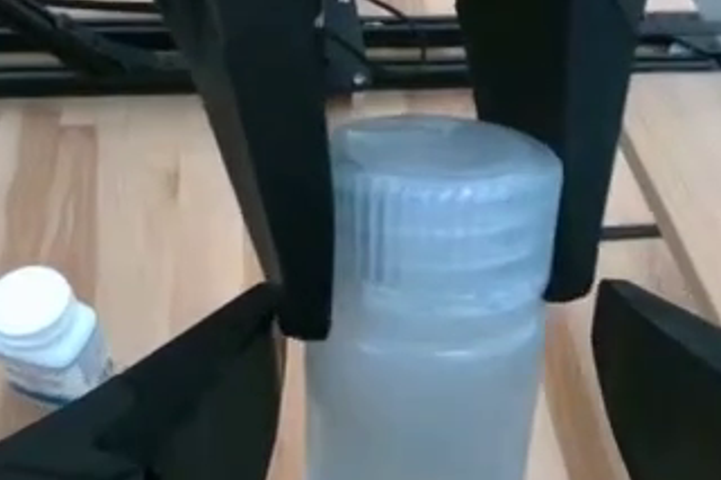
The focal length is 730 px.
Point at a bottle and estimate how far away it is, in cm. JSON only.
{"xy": [422, 372], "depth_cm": 9.1}
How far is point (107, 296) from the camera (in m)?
0.457
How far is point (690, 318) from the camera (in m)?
0.091
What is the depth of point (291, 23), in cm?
8.5
